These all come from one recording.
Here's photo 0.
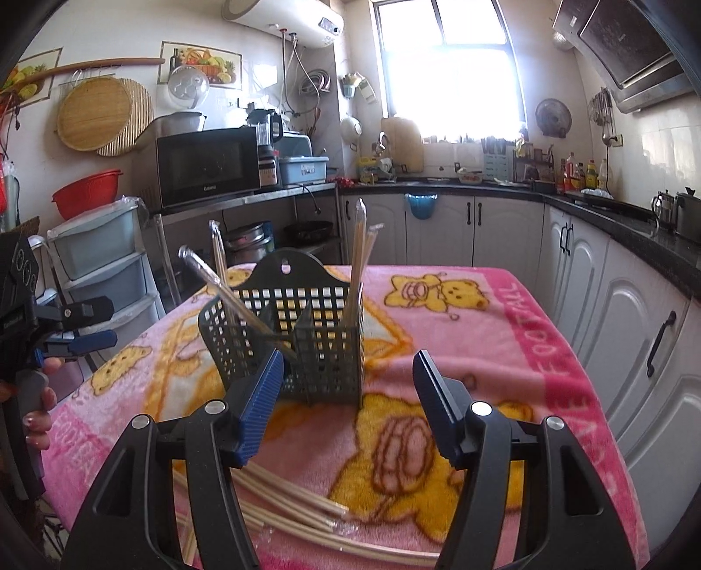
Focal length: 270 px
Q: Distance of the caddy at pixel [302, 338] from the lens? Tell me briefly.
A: Somewhere near 25.1 centimeters.
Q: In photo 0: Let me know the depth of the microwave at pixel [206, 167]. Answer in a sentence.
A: It's roughly 78.5 centimeters from the lens.
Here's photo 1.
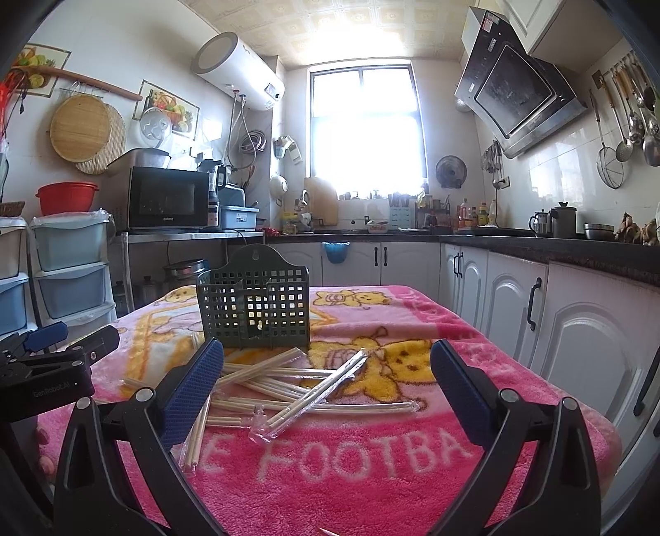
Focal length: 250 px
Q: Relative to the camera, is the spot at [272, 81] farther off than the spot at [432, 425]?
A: Yes.
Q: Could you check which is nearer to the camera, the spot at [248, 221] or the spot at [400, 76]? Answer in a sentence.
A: The spot at [248, 221] sits closer.
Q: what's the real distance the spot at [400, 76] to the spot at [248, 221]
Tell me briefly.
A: Straight line: 222.9 centimeters.
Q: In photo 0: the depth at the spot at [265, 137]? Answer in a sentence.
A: It's roughly 111.4 centimeters from the lens.
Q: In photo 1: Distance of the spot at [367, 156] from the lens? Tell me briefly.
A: Somewhere near 223.3 centimeters.
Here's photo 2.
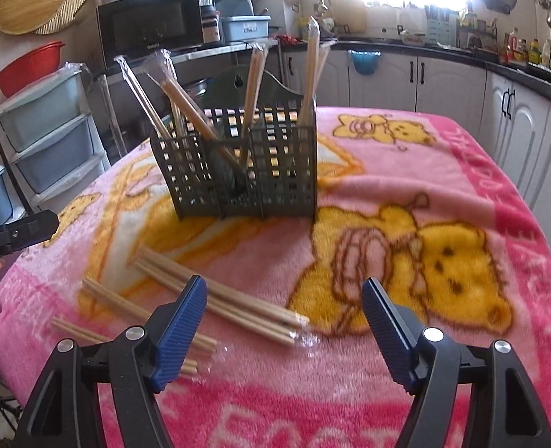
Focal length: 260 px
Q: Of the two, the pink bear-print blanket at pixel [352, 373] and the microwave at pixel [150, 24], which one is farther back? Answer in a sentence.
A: The farther one is the microwave.
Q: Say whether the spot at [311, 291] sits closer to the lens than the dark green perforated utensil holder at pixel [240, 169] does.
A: Yes.
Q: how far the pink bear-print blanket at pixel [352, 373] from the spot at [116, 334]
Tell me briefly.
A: Straight line: 20.1 centimeters.
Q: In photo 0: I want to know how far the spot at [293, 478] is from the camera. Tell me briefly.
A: Roughly 19.7 centimeters from the viewpoint.
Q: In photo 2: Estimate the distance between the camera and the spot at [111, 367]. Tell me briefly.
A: Maybe 5.6 centimeters.
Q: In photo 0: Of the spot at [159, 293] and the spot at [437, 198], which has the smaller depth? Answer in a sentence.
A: That would be the spot at [159, 293].
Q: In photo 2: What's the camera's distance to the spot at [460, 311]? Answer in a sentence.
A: Its depth is about 16.7 centimeters.
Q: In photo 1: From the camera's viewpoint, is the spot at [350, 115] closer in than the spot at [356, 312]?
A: No.
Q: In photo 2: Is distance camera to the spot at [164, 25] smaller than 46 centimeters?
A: No.
